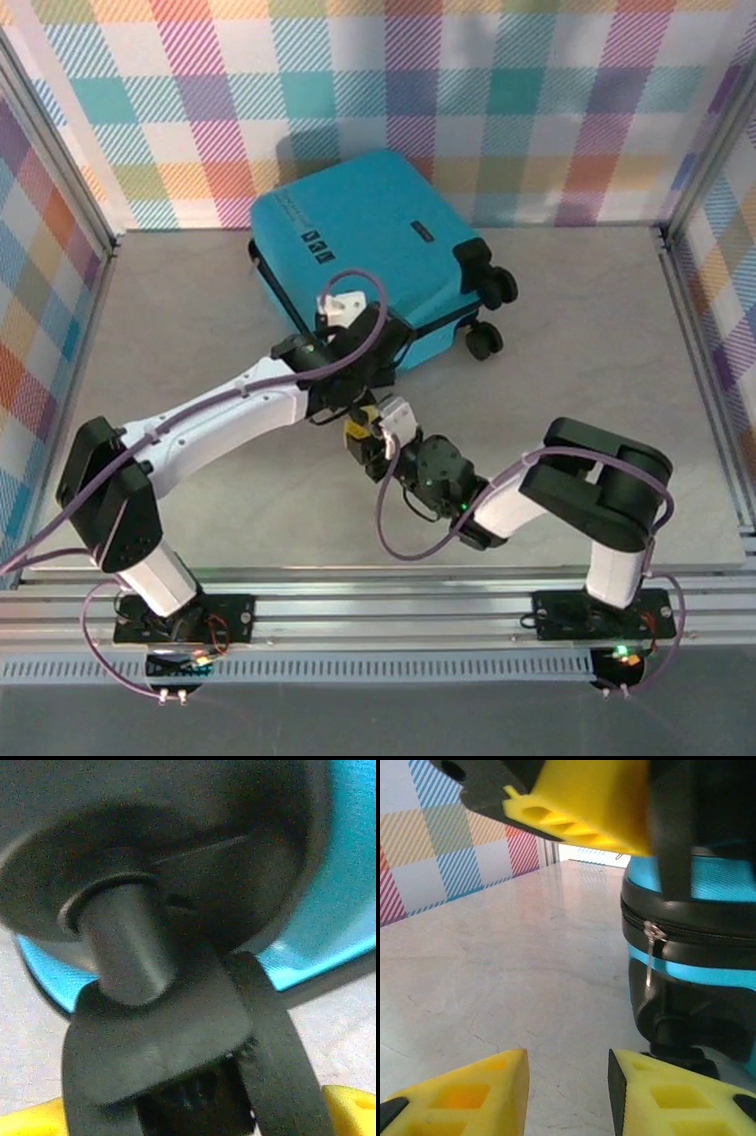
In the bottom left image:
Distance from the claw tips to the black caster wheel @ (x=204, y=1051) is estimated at 4.0 centimetres.
